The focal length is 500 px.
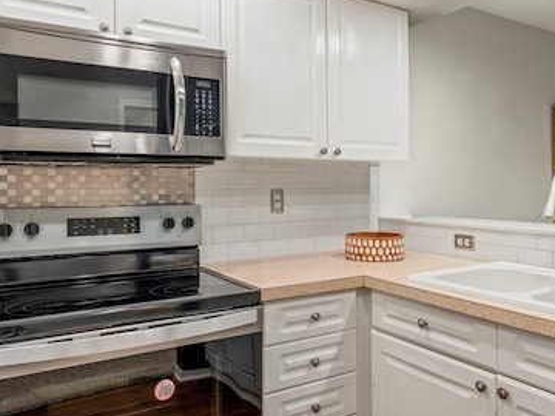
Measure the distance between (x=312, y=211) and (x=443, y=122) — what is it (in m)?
1.05

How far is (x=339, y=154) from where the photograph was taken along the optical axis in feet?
7.11

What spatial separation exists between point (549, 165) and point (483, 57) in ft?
3.25

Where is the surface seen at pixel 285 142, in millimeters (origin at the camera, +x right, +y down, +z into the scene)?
(39, -267, 2025)

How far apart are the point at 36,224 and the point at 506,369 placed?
158 cm

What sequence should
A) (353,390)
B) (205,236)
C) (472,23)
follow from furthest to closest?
(472,23)
(205,236)
(353,390)

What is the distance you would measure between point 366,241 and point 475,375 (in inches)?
33.3

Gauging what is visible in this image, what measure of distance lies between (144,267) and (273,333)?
62 cm

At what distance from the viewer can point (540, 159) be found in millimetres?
3401

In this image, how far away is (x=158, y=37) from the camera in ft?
5.82

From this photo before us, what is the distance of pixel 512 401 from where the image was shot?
4.33ft

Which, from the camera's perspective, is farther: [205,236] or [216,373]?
[205,236]

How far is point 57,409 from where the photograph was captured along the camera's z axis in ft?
4.49

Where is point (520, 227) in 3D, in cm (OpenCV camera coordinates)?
(99, 8, 198)

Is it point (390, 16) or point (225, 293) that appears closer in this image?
point (225, 293)

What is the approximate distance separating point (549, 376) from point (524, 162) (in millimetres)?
2443

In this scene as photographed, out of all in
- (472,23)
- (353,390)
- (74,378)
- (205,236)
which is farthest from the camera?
(472,23)

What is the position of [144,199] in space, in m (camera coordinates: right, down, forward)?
(-0.52, -0.04, 2.03)

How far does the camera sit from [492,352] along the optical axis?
1.37m

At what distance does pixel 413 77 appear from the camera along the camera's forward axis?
2.75 metres

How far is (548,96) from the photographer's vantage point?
11.4 ft

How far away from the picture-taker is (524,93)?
332cm

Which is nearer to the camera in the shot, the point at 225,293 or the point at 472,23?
the point at 225,293
